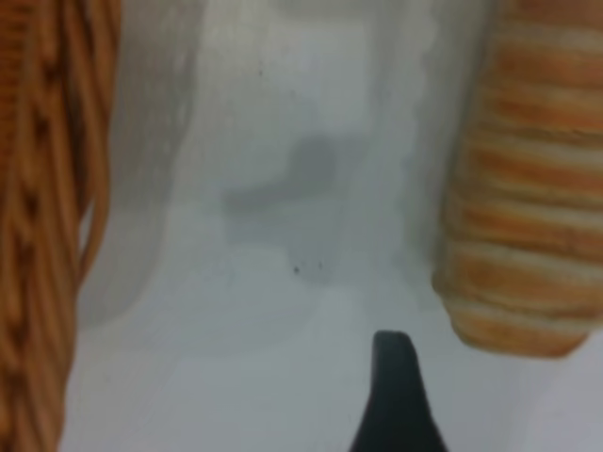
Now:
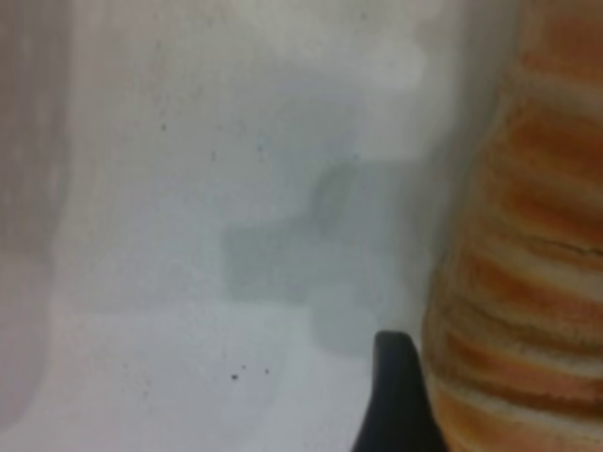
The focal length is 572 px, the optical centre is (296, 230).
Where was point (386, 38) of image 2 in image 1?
[407, 18]
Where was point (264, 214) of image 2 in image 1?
[319, 144]
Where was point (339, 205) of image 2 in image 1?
[372, 138]
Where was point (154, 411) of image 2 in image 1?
[228, 305]
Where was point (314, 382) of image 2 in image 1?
[349, 280]
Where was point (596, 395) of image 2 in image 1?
[554, 239]
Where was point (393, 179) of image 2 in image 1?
[410, 118]
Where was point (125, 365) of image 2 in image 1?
[210, 266]
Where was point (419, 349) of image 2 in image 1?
[428, 249]
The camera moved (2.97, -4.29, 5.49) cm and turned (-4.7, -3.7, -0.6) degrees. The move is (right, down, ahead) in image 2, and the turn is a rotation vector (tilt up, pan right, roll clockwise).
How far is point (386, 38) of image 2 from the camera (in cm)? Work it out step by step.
Match in image 1: (407, 18)
Lens distortion: small
Without the rotation = (407, 18) rotated by (4.7, 3.7, 0.6) degrees = (453, -39)
Parallax in y = -39 - 38 = -77 px
Pixels from centre = -39 - 230 = -269 px
Depth = (focal length · move down - pixels from centre · move ahead) / parallax = (572 · (-4.29) - (-269) · 5.49) / (-77) = (-2453.88 - (-1476.81)) / (-77) = -977.07 / (-77) = 12.7 cm
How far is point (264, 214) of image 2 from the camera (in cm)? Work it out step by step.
Match in image 1: (319, 144)
Lens distortion: small
Without the rotation = (319, 144) rotated by (4.7, 3.7, 0.6) degrees = (358, 95)
Parallax in y = 95 - 214 = -119 px
Pixels from centre = 95 - 230 = -135 px
Depth = (focal length · move down - pixels from centre · move ahead) / parallax = (572 · (-4.29) - (-135) · 5.49) / (-119) = (-2453.88 - (-741.15)) / (-119) = -1712.73 / (-119) = 14.4 cm
